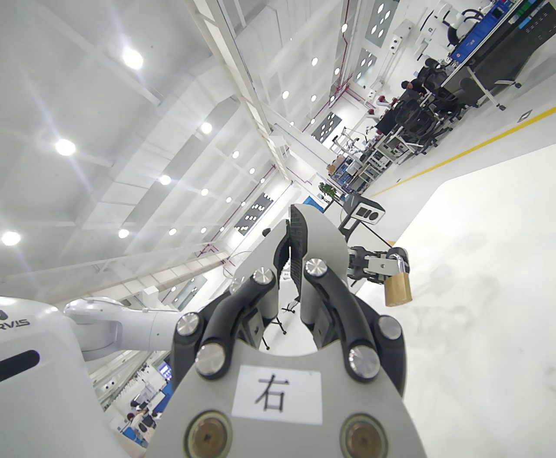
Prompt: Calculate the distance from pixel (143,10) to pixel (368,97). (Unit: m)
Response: 6.083 meters

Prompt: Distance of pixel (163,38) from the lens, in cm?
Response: 214.5 centimeters

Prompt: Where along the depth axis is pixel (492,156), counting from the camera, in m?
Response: 1.854 meters

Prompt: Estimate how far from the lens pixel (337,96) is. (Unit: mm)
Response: 6347 millimeters

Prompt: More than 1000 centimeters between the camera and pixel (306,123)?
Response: nope

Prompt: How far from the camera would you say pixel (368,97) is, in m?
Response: 6.128 meters

